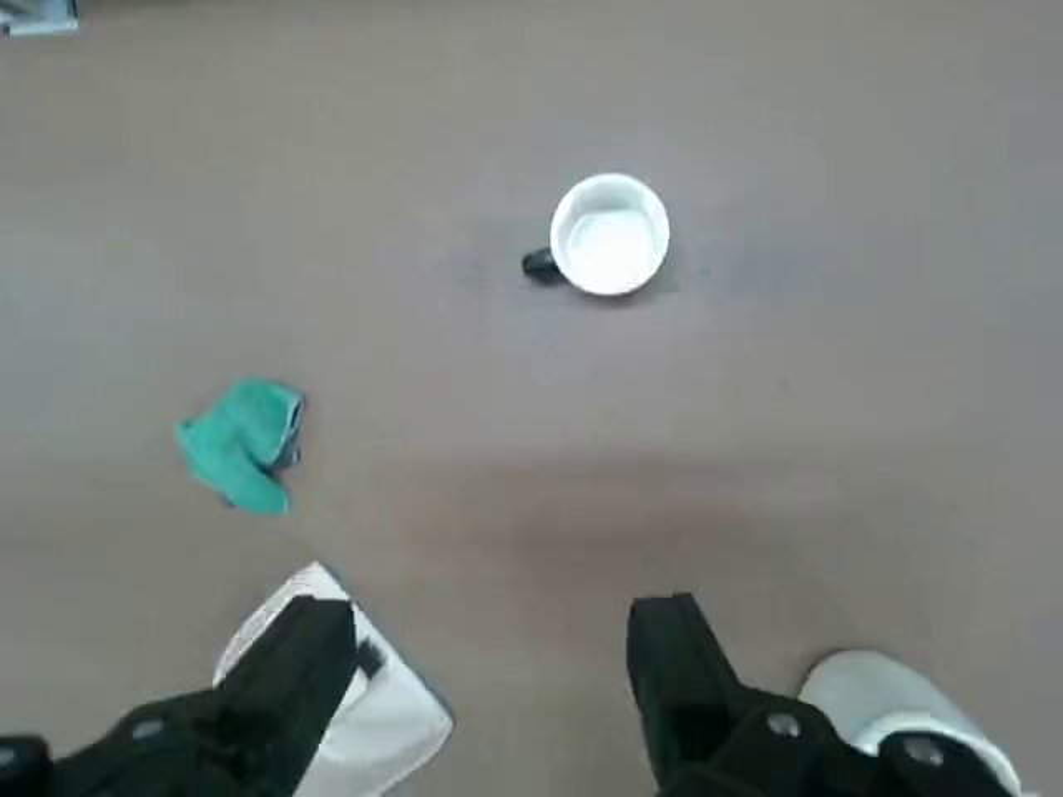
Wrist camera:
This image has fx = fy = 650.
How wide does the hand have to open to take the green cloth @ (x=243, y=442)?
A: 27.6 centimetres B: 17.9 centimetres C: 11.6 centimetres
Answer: C
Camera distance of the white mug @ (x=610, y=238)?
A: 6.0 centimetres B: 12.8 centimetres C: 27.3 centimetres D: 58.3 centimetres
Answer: D
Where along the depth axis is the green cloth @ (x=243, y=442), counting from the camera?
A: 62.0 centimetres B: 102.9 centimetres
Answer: A
